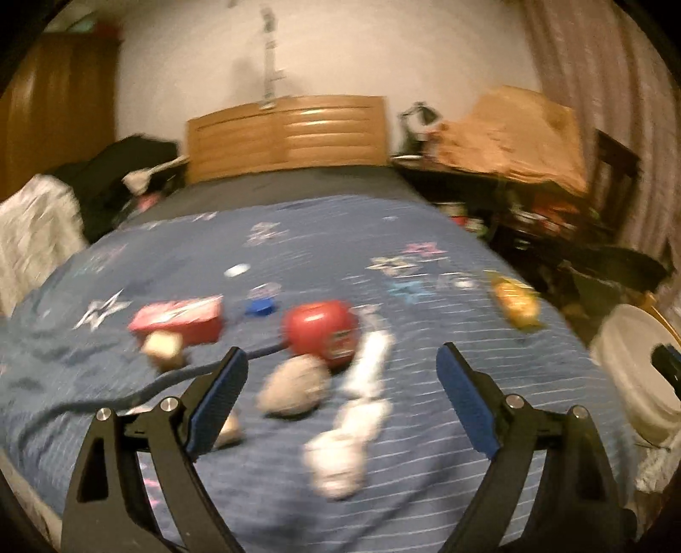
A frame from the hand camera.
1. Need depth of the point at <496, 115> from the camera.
approximately 119.8 cm
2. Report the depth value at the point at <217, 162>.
approximately 159.2 cm
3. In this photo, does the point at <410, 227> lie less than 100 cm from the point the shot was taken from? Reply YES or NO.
YES
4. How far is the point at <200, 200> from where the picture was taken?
approximately 110.2 cm
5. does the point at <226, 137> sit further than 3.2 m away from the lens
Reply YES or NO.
NO
